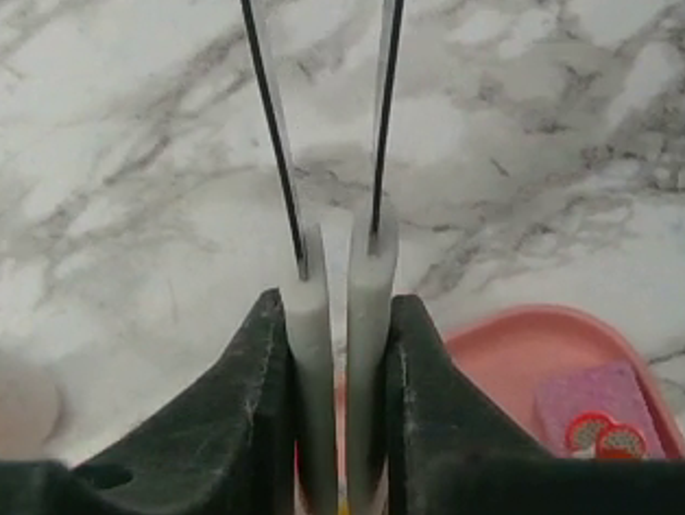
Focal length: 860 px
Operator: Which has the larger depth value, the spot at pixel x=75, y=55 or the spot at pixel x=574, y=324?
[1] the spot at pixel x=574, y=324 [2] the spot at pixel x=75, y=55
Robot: [2] the spot at pixel x=75, y=55
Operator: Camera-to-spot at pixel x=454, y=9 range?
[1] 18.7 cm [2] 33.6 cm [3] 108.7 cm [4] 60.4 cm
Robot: [2] 33.6 cm
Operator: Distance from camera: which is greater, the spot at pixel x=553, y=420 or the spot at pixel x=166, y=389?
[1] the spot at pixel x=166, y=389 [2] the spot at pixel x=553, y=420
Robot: [1] the spot at pixel x=166, y=389
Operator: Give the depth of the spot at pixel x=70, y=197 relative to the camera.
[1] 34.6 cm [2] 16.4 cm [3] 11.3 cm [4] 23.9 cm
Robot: [1] 34.6 cm
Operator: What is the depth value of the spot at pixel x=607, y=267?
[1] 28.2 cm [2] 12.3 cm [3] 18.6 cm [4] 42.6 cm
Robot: [1] 28.2 cm
